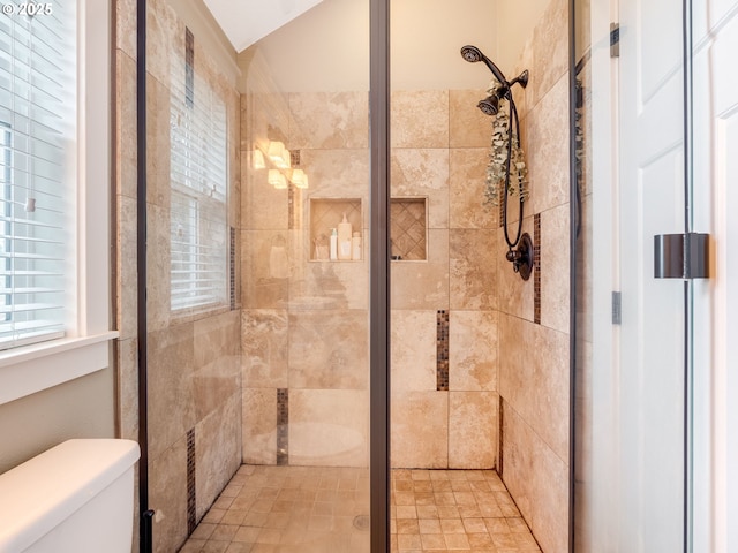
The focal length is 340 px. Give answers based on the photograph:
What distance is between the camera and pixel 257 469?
104cm

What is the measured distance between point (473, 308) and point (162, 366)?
4.91 feet

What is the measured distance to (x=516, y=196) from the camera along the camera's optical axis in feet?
5.19

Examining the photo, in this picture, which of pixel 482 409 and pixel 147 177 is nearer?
pixel 147 177

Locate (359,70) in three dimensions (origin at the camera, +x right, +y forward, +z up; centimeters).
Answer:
(-3, 97, 58)

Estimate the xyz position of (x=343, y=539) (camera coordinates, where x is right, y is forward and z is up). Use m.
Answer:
(-0.08, 1.00, -0.77)

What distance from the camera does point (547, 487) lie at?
130 cm

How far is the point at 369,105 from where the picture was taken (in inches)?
37.9

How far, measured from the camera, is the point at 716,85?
2.19ft

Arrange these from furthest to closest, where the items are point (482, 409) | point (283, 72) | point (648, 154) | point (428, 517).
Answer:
point (482, 409)
point (428, 517)
point (283, 72)
point (648, 154)

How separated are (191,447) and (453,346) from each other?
52.9 inches

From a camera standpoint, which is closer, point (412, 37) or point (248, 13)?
point (248, 13)

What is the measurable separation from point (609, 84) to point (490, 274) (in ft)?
3.55

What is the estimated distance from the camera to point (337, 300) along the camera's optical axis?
1009 mm

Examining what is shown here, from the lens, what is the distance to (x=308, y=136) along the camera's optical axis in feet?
3.31

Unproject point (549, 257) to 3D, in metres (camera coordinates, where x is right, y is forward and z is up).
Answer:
(0.68, 1.30, 0.07)

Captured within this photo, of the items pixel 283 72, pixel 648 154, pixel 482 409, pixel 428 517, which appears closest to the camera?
pixel 648 154

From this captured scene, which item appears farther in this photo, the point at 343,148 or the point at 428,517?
the point at 428,517

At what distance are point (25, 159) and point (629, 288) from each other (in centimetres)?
149

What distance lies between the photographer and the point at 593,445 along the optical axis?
3.46ft

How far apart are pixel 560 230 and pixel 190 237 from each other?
124 centimetres

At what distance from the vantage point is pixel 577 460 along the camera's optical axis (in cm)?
111

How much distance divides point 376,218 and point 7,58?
86 centimetres
